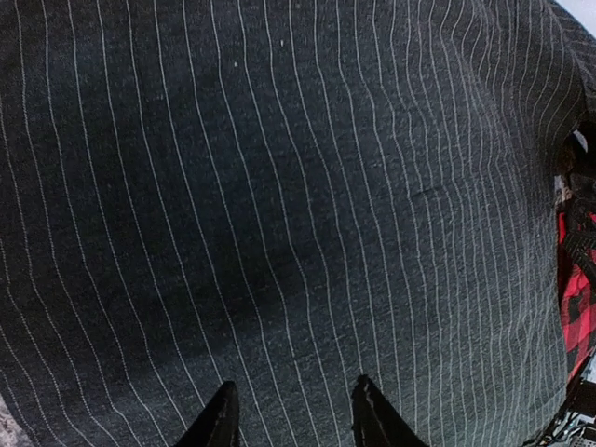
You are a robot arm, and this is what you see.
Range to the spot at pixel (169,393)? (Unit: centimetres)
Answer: 11.7 cm
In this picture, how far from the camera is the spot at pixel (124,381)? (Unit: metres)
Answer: 0.109 m
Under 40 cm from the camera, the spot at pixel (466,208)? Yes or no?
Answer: yes
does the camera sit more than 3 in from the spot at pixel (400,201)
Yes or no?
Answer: yes
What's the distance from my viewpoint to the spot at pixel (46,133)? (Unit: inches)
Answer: 3.7 in
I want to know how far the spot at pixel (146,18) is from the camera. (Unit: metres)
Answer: 0.107 m
